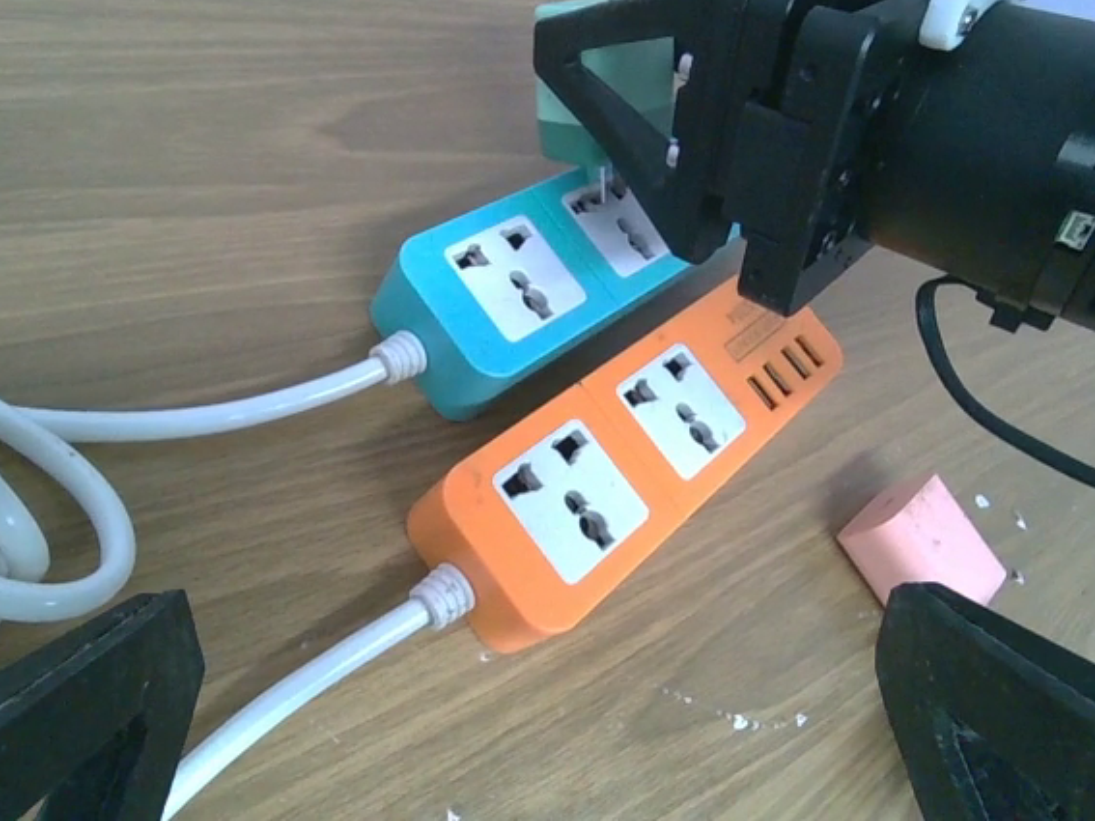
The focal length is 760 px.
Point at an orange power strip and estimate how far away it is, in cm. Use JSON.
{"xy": [622, 481], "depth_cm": 20.6}
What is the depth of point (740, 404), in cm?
23.6
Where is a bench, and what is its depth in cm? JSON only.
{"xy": [207, 68], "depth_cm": 24.5}
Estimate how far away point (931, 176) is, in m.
0.15
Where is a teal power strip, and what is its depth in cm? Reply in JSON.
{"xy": [533, 283], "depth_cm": 21.9}
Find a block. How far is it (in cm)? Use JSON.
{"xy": [922, 541], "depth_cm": 24.9}
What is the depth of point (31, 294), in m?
0.19
